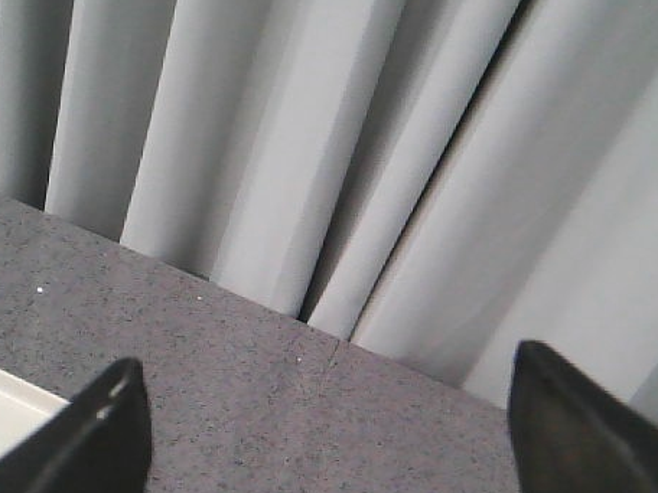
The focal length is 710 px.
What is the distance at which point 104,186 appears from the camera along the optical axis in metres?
0.699

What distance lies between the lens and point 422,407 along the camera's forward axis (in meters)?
0.618

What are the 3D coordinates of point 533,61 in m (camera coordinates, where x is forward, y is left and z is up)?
(0.515, -0.149, 0.135)

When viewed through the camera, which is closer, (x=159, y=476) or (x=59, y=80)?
(x=159, y=476)

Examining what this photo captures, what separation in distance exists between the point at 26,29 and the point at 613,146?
511mm

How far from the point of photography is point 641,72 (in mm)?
537

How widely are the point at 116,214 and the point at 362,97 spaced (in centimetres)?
30.3

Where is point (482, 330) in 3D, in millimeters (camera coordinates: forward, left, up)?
(674, -144, -79)

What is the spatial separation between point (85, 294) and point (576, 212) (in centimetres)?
41.9

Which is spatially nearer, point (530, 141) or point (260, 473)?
point (260, 473)

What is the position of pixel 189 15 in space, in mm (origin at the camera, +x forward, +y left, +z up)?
(555, 110, 184)

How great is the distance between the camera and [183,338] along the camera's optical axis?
59.7 centimetres

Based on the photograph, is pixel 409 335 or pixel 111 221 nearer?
pixel 409 335

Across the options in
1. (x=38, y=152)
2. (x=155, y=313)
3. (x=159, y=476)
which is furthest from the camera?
(x=38, y=152)

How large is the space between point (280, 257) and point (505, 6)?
283 millimetres

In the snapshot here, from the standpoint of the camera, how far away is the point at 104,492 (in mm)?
94

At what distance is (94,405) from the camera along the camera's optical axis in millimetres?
96

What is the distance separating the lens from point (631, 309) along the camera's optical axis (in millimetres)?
593

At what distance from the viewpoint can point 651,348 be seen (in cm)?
59.1

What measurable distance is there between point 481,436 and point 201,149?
348 mm

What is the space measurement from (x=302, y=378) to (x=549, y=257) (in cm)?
23.9

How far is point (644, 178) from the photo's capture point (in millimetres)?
562

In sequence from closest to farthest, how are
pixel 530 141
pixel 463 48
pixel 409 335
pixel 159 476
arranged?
pixel 159 476
pixel 463 48
pixel 530 141
pixel 409 335
